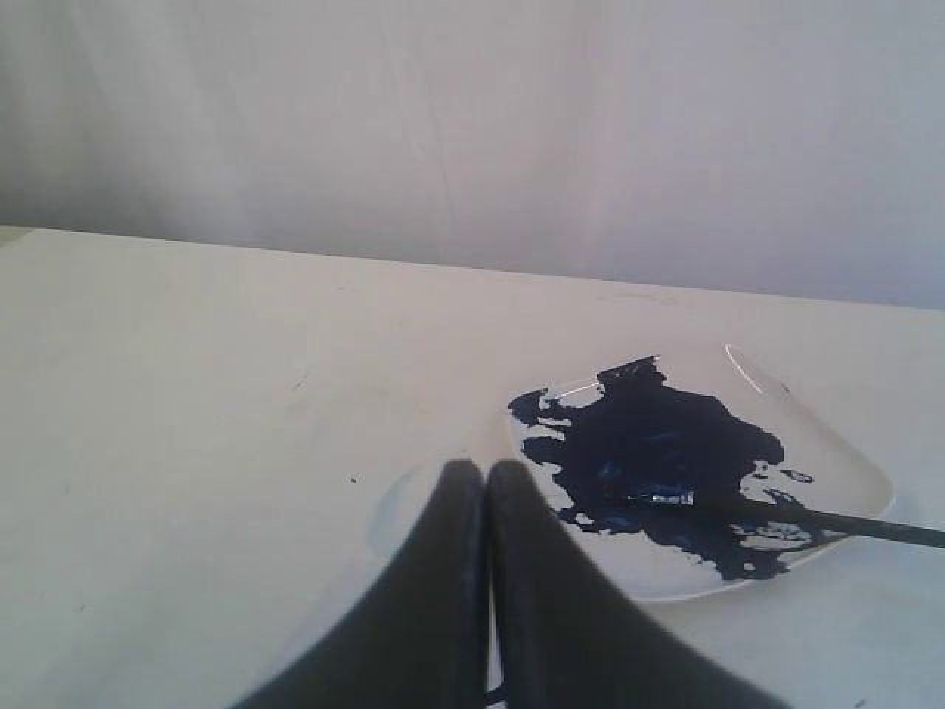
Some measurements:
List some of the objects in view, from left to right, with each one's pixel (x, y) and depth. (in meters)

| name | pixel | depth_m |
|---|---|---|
| white plate | [700, 418] | 0.616 |
| black stick | [737, 508] | 0.530 |

